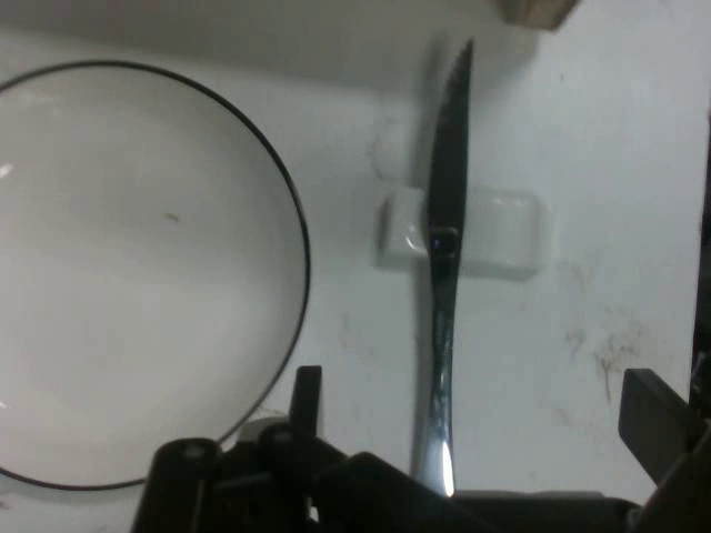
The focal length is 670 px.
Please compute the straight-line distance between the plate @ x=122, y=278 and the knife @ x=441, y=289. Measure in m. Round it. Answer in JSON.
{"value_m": 0.14}
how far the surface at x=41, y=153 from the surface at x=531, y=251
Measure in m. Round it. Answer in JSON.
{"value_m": 0.22}
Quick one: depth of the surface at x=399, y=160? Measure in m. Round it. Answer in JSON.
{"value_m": 0.31}
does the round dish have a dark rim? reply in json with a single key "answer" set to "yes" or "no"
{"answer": "yes"}
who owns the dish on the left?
i can't tell who owns it from a photo.
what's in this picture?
a robot gripper's view of a white surface with a dark-rimmed white plate on the left and a metal knife resting on a small white holder.
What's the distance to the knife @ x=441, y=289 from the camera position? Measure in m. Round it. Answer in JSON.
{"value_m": 0.29}
